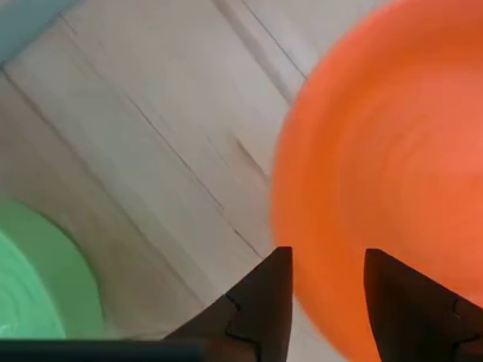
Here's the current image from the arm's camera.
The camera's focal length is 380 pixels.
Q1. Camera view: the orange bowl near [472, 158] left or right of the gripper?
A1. Right

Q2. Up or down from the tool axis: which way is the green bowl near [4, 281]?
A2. Down

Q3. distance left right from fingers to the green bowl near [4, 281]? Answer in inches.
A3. 5.1 inches left

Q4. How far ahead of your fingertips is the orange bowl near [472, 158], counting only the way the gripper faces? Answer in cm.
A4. 5.1 centimeters

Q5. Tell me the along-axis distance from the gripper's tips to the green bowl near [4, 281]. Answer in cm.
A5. 3.6 centimeters

